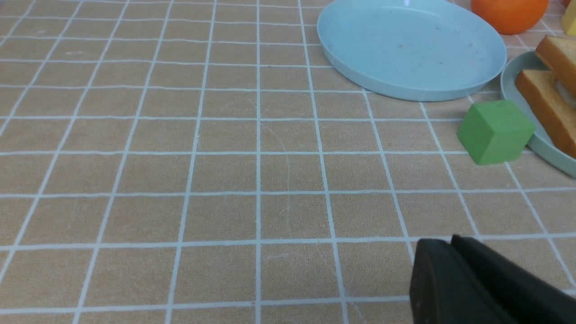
For this photo, is the surface at [510, 212] or the surface at [479, 282] closer to the camera?
a. the surface at [510, 212]
b. the surface at [479, 282]
b. the surface at [479, 282]
For this photo, is the surface at [160, 193] or the surface at [239, 41] closer to the camera?
a. the surface at [160, 193]
b. the surface at [239, 41]
a. the surface at [160, 193]
For this photo, is the surface at [513, 45] or the surface at [322, 231] closer to the camera?
a. the surface at [322, 231]
b. the surface at [513, 45]
a. the surface at [322, 231]
Depth of the surface at [407, 187] from the viewer?
a. 0.07 m
b. 0.62 m
c. 0.14 m
d. 0.30 m
d. 0.30 m
Estimate the distance that separates the surface at [513, 45] and the surface at [322, 231].
a. 0.20 m
b. 0.33 m
b. 0.33 m
